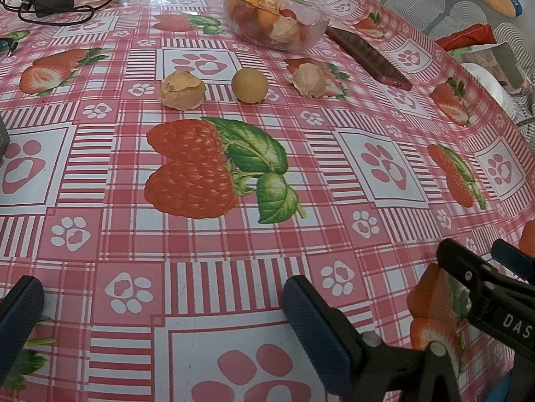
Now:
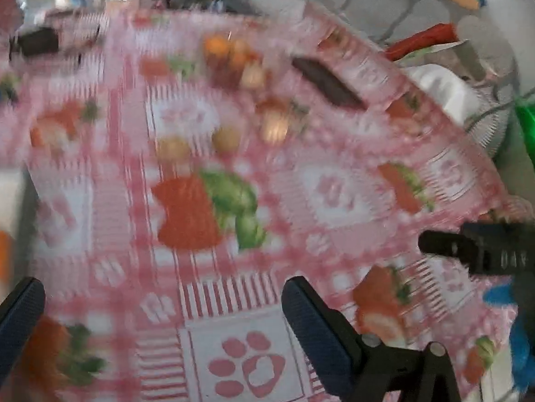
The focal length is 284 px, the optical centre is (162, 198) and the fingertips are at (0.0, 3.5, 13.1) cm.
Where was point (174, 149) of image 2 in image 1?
[184, 92]
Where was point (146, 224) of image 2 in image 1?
[132, 175]
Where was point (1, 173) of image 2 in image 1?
out of view
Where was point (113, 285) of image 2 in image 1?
[72, 253]
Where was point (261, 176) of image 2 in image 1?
[293, 134]
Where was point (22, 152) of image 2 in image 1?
[7, 95]
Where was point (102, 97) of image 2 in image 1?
[109, 44]
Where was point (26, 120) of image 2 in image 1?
[22, 66]
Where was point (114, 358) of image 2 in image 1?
[55, 359]
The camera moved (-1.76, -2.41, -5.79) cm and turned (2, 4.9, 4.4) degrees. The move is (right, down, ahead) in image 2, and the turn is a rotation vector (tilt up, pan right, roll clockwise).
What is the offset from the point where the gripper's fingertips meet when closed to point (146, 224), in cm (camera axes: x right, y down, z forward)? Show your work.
Same point in image 1: (132, 175)
Lens distortion: small
Corrected for the turn = (132, 175) rotated by (-2, -4.9, -4.4) degrees = (106, 188)
Shift in x = 106 - 146 = -40 px
Pixels from centre = 106 - 162 = -56 px
Depth = (focal length * move right - pixels from centre * move ahead) / shift = (284 * (-1.76) - (-56) * (-5.79)) / (-40) = (-499.84 - 324.24) / (-40) = -824.08 / (-40) = 20.6 cm
Right of the camera = (x - centre x) * depth / focal length = (146 - 162) * 20.6 / 284 = -1.2 cm
Down from the camera = (y - centre y) * depth / focal length = (224 - 198) * 20.6 / 284 = 1.9 cm
Offset = (right, down, depth) - fingertips = (-1.2, 1.9, 20.6) - (0.0, 3.5, 13.1) = (-1.2, -1.6, 7.5) cm
Between the fingers? no
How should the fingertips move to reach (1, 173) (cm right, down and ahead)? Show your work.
Same point in image 1: out of view, so can't triangulate
Depth by eye ≈ 19.4 cm
Right of the camera ≈ -12.5 cm
Down from the camera ≈ -1.9 cm
Offset = (right, down, depth) - fingertips = (-12.5, -1.9, 19.4) - (0.0, 3.5, 13.1) = (-12.5, -5.4, 6.3) cm
Between the fingers? no
